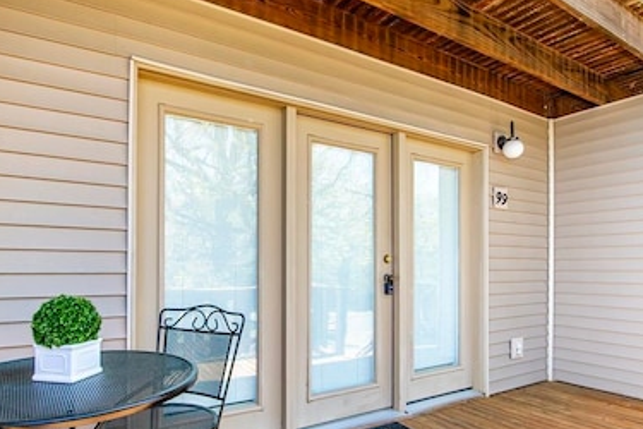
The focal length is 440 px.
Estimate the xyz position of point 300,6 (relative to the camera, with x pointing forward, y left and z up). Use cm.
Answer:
(286, 14, 123)

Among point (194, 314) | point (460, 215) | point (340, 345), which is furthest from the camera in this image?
point (460, 215)

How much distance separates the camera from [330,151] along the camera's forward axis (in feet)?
10.1

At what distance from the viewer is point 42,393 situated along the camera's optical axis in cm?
120

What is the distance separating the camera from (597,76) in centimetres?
394

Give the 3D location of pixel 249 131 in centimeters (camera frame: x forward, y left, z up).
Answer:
(273, 45, 48)

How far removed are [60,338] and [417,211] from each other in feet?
8.92

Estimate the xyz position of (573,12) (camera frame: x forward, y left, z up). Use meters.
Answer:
(2.77, -1.42, 1.11)

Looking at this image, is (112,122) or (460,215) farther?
(460,215)

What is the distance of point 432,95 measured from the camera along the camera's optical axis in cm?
355

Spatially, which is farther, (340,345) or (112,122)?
(340,345)

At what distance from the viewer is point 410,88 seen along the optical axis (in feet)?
11.2

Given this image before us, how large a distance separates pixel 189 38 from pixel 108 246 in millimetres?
1186

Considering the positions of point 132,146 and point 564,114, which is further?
point 564,114

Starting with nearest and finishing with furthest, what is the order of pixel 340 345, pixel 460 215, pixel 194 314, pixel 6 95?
pixel 6 95, pixel 194 314, pixel 340 345, pixel 460 215

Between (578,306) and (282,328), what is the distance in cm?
297

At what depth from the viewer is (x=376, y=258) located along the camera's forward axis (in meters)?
3.20

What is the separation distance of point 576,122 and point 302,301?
3.25 m

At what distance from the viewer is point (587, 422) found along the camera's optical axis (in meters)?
3.05

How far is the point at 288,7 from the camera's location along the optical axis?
2.81 meters

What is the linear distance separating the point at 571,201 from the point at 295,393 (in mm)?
3212

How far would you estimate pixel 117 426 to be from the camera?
1.71 m
